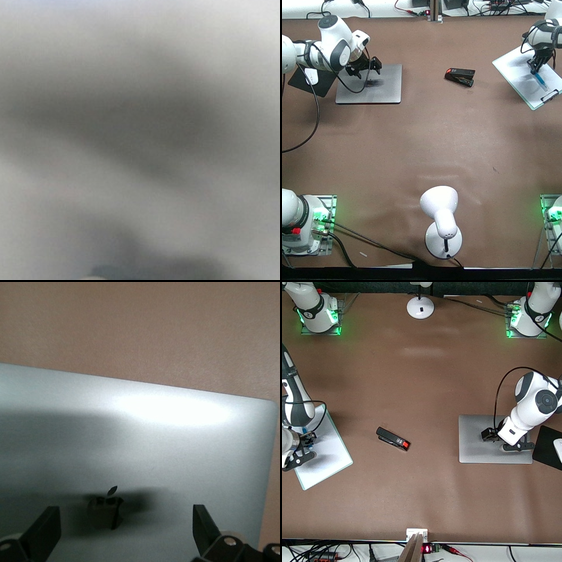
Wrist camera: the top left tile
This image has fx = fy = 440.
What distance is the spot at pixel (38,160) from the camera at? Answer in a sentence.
Relative to the camera, the spot at pixel (38,160) sits at a depth of 155 mm.
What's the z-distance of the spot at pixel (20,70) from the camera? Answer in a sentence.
The camera sees the spot at pixel (20,70) at a depth of 149 mm.
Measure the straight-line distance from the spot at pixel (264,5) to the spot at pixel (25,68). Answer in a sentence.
As the crow flies, the spot at pixel (264,5) to the spot at pixel (25,68) is 80 mm.
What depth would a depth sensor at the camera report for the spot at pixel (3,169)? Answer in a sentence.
The scene depth at the spot at pixel (3,169) is 156 mm.
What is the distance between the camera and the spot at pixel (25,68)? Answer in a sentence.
Relative to the camera, the spot at pixel (25,68) sits at a depth of 149 mm.
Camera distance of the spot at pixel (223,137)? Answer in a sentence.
The distance between the lens and the spot at pixel (223,137) is 153 mm.
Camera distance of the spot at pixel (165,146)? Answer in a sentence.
From the lens, the spot at pixel (165,146) is about 153 mm away.
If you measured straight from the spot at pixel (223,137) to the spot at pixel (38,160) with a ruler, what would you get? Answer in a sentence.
The distance separating the spot at pixel (223,137) and the spot at pixel (38,160) is roughly 65 mm.
